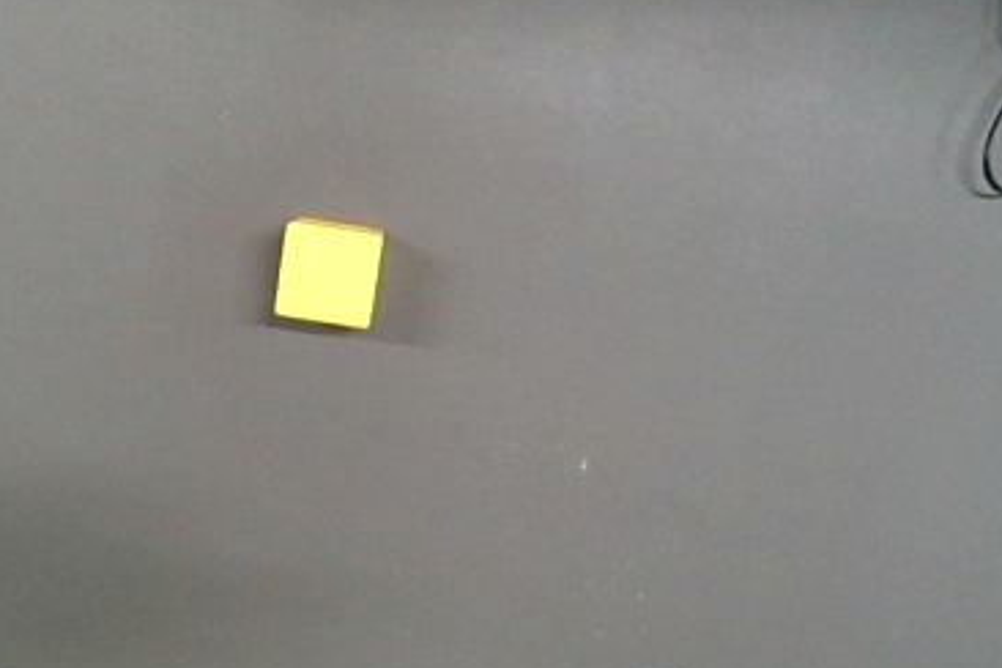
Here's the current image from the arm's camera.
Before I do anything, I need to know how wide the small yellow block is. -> Roughly 5.0 centimeters
